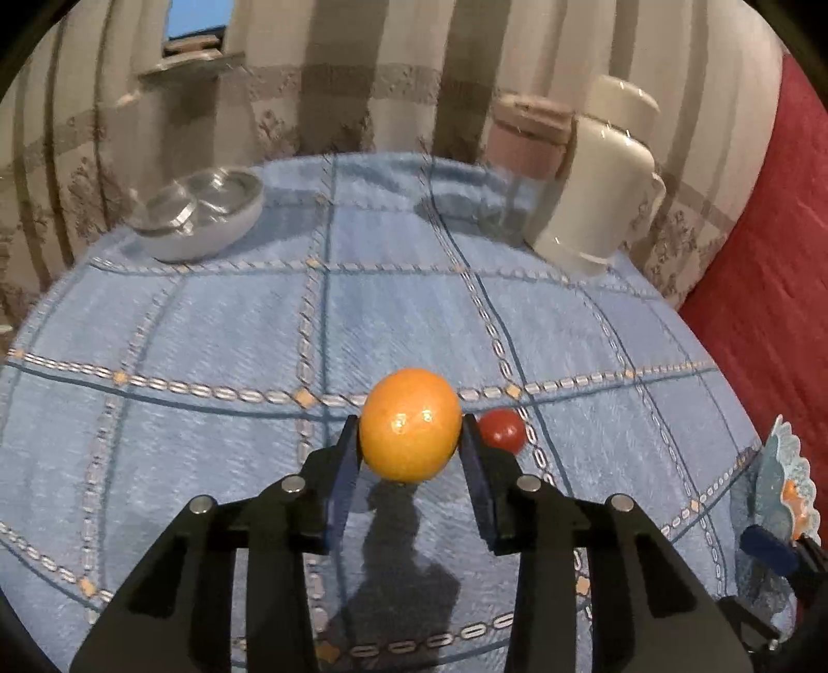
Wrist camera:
**left or right: which way does the white jug @ [576, 234] go to reach the orange-yellow fruit @ [412, 417]?**
Left.

**Versus the white jug @ [576, 234], is the red round fruit @ [501, 426] closer or farther in camera depth?**
Closer.

**Does moving the red round fruit @ [501, 426] to where the orange-yellow fruit @ [412, 417] is mean moving it farther from the camera or closer to the camera?**
Closer.

**For grasp planning: is the width of the orange-yellow fruit @ [412, 417] more than 2 centimetres?**
Yes.

**Starting from the white jug @ [576, 234], which way in the image do you go to reach the orange-yellow fruit @ [412, 417]: up or down?**
Down.

**Tell me if the red round fruit @ [501, 426] is up or down from the white jug @ [576, 234] in this photo.**
Down.

